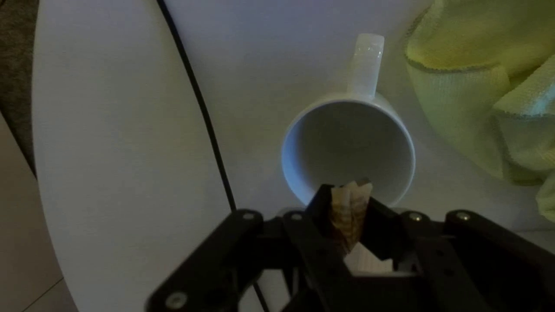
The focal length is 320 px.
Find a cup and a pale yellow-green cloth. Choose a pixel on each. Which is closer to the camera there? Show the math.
Cup: at (334, 141), depth ≈ 27.2 cm
Pale yellow-green cloth: at (480, 51), depth ≈ 24.1 cm
Comparison: 24.1 < 27.2
Closer to the camera: pale yellow-green cloth
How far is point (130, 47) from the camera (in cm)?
33.0
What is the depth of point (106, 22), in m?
0.327
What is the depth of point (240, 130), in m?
0.332
